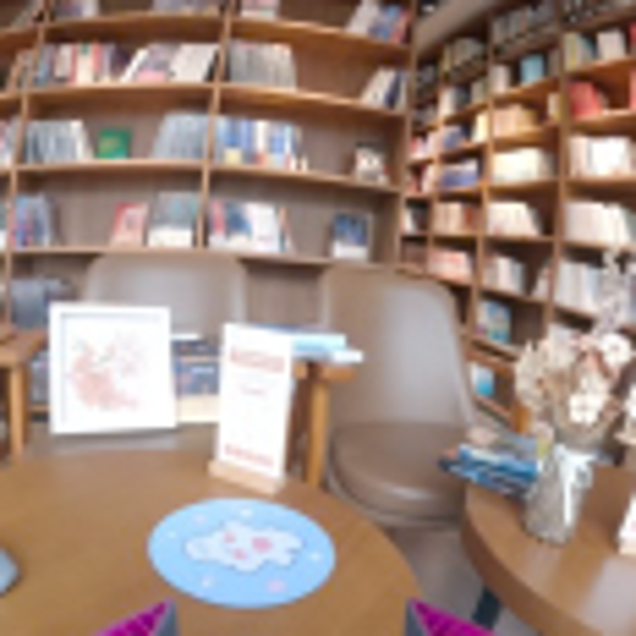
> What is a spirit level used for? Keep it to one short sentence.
It is used to check whether a surface is perfectly horizontal or vertical.
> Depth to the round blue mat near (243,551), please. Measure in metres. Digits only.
0.46
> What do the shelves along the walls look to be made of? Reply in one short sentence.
They look to be made of wood.
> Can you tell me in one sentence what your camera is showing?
It shows a reading area with round tables, chairs, a vase of dried-looking flowers and tall shelves full of books.
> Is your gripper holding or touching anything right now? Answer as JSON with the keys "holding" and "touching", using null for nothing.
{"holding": null, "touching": null}
